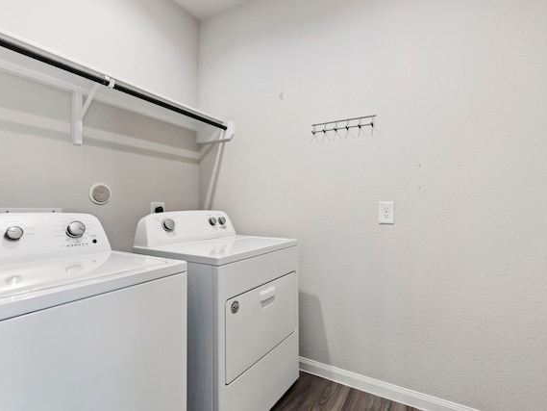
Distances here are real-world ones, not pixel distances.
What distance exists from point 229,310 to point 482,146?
1351mm

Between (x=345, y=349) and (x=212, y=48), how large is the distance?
2.26 metres

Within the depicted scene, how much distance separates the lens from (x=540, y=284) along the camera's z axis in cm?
124

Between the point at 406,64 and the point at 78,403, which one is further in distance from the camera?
the point at 406,64

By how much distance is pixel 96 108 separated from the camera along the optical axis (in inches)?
62.7

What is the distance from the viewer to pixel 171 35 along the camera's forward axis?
2029 millimetres

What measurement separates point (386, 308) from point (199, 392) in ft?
3.32

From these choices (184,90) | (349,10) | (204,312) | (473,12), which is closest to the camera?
(204,312)

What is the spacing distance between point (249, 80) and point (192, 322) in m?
1.60

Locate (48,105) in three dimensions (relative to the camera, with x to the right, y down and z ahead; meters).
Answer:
(-1.09, -0.49, 1.40)

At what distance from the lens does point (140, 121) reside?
183 cm

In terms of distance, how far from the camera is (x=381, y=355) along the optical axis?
1581 millimetres

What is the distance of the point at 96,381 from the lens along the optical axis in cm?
75

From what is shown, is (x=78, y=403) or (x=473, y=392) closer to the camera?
(x=78, y=403)

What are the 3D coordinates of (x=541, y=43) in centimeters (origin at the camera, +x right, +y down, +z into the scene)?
(114, -69, 123)

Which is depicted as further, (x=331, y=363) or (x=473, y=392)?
(x=331, y=363)

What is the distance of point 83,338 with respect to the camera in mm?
731

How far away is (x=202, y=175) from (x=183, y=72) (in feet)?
2.50

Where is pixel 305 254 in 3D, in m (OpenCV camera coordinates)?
(0.20, 0.30, 1.81)

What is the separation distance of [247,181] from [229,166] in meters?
0.20

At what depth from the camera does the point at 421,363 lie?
4.86 ft

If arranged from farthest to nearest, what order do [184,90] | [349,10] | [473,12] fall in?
1. [184,90]
2. [349,10]
3. [473,12]

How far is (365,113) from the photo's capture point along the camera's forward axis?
5.32ft
